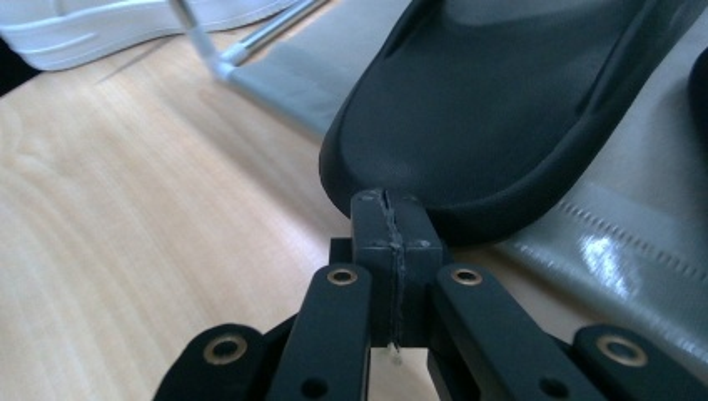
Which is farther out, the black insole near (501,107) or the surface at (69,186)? The surface at (69,186)
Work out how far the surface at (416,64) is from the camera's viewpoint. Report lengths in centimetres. 14.1 cm
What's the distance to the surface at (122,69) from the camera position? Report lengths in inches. 10.7 in
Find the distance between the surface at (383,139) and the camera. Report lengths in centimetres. 11.8 cm
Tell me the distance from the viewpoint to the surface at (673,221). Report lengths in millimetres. 122 mm
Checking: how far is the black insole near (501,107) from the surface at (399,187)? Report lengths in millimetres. 45 mm
